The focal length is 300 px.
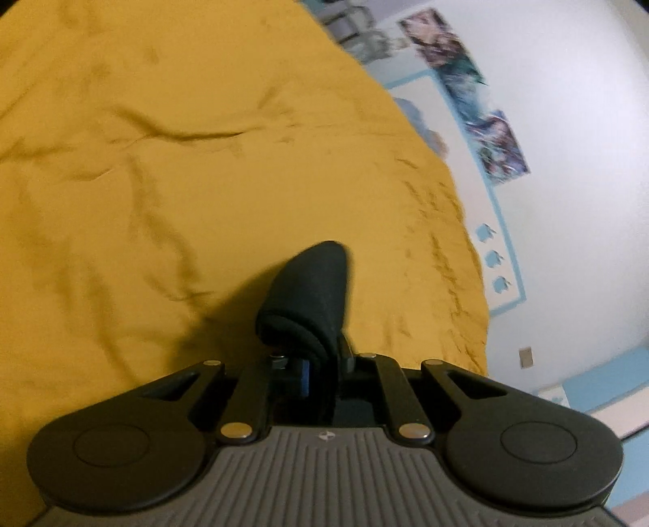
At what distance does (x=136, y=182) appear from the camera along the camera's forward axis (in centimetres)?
14.4

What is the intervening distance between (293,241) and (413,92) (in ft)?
5.894

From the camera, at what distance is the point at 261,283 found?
215 millimetres

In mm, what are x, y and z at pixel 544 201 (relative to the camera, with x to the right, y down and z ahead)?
(1339, -426, 1507)

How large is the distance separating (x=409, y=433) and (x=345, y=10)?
1.925m

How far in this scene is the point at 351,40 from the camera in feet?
4.655

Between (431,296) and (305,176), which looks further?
(431,296)

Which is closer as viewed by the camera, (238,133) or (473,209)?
(238,133)

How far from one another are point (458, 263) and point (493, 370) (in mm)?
1147

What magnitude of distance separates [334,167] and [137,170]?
1.118 ft

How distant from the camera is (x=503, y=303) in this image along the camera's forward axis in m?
1.683

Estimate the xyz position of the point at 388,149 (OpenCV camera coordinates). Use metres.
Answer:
(0.214, -0.407, 0.967)

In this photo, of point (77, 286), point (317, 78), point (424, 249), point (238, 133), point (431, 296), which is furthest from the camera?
point (424, 249)

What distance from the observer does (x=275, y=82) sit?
351 mm

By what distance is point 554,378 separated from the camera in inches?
66.91

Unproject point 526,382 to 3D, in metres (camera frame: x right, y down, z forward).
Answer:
(1.465, 0.802, 1.790)

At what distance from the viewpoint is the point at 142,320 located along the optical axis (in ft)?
0.415

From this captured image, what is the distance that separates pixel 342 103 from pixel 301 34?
204 millimetres

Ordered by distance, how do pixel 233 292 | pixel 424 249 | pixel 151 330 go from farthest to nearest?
pixel 424 249 > pixel 233 292 > pixel 151 330

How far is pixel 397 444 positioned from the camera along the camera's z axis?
0.059 metres

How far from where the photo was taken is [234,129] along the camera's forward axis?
0.243 m

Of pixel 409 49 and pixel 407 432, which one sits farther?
pixel 409 49

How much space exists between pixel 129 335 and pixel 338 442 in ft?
0.351
